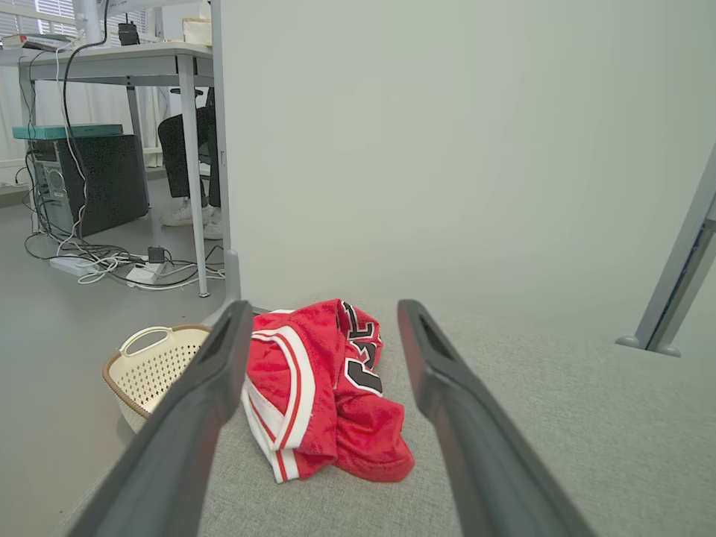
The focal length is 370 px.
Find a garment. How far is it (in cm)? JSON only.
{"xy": [324, 420], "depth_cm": 25.9}
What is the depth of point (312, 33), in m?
0.746
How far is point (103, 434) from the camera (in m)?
0.746
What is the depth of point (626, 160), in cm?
62.8
